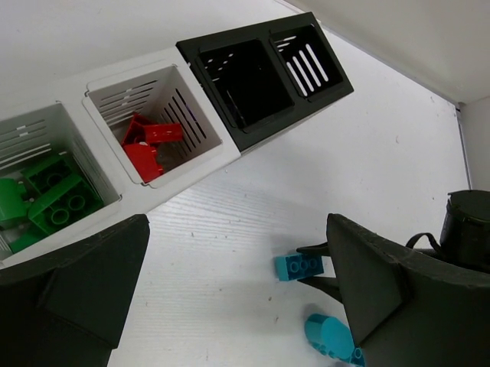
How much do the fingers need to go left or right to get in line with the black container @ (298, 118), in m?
0.058m to the right
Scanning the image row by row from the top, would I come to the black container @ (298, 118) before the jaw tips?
yes
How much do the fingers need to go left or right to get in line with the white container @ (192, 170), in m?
0.036m to the left
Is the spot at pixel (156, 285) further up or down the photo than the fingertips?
down
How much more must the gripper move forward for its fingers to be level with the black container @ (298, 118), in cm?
around 16.1cm
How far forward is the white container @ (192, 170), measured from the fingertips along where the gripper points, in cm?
around 7.3cm
